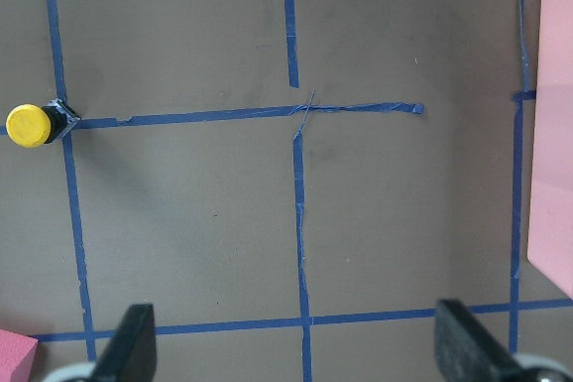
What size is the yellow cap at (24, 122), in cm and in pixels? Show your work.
Physical span ≈ 3.8 cm
Edges: (12, 110), (44, 141)
Span in pixels = √((44 - 12)² + (141 - 110)²) = 45 px
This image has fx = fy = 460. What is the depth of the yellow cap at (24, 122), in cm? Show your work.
Distance from the camera = focal length × physical span / span in pixels = 460 × 3.8 / 45 = 38.8 cm
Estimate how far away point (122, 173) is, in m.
0.49
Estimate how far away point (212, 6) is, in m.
0.46
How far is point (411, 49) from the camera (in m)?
0.47
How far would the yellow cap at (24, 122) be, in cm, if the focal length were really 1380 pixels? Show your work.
Distance from the camera = focal length × physical span / span in pixels = 1380 × 3.8 / 45 = 116.5 cm
